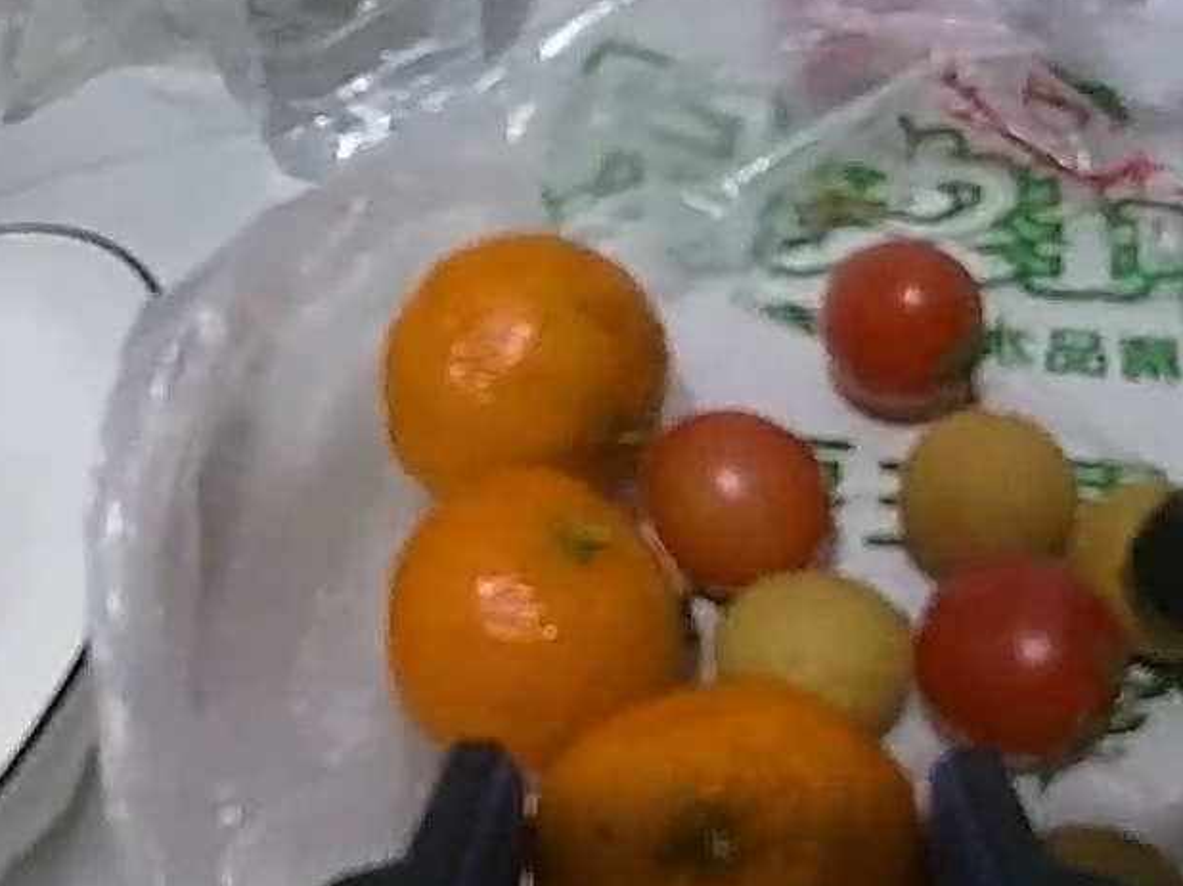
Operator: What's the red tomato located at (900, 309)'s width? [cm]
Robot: 2.6 centimeters
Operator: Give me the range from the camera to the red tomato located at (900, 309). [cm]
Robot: 18.0 centimeters
